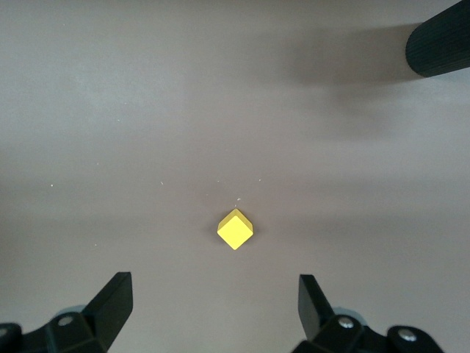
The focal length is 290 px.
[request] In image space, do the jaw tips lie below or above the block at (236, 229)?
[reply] below
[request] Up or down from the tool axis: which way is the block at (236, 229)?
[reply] down
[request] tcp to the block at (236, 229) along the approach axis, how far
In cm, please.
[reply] 35.3 cm
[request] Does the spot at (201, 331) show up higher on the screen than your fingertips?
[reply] no
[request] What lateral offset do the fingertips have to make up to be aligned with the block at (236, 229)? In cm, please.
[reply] 1.3 cm right
